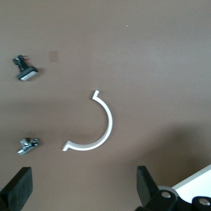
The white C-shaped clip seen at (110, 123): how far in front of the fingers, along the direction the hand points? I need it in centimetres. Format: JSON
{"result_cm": 34}

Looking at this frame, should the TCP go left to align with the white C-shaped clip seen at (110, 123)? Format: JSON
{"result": false}

